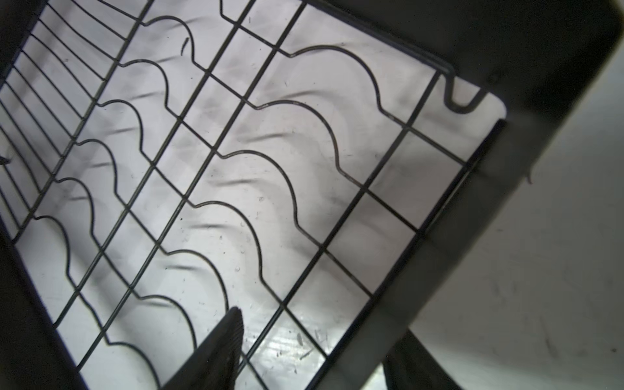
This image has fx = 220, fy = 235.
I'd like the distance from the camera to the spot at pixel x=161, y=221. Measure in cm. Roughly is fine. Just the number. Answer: 17
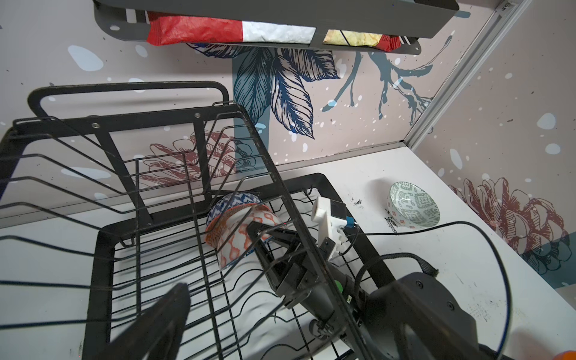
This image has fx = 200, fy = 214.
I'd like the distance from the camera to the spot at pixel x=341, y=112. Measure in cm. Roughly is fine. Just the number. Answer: 55
